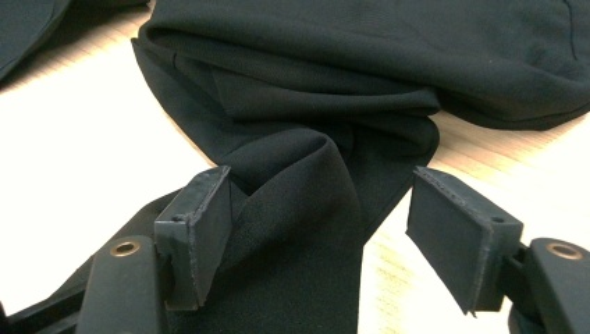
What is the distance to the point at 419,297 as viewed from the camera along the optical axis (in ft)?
0.414

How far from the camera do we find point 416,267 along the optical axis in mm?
132

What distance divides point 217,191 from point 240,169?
0.056m

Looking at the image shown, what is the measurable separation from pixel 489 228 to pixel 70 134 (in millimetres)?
204

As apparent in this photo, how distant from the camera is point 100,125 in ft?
0.572

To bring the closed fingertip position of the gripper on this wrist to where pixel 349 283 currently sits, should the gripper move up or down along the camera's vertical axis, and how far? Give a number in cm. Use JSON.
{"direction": "down", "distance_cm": 4.0}

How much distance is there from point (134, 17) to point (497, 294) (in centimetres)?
27.4

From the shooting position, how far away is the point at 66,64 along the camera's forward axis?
0.204 meters

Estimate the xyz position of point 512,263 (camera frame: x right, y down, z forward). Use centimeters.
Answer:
(4.7, 2.1, 6.4)

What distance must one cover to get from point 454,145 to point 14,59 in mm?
281

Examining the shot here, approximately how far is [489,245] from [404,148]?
88 millimetres

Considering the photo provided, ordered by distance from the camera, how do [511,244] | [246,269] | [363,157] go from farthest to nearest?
[363,157], [246,269], [511,244]

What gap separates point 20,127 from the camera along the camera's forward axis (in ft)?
0.577

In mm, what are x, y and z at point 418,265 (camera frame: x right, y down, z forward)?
(55, 43, 132)

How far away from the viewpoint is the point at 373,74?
4.75 inches

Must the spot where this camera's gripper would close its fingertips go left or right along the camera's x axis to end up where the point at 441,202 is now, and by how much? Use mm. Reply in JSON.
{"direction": "right", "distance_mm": 30}

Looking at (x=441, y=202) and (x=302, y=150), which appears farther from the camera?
(x=302, y=150)

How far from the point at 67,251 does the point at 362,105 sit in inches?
5.78

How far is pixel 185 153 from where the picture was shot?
6.49 inches

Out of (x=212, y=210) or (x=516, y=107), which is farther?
(x=516, y=107)

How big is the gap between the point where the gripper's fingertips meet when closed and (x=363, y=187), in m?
0.035

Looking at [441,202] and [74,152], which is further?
[74,152]

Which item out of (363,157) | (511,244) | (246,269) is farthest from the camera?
(363,157)

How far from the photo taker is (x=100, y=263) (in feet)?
0.197

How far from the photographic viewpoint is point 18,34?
0.211m

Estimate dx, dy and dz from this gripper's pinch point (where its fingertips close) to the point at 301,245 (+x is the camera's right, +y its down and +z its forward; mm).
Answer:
(-6, 21, 2)

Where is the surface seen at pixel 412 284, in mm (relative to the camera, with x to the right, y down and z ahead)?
(51, 50, 129)
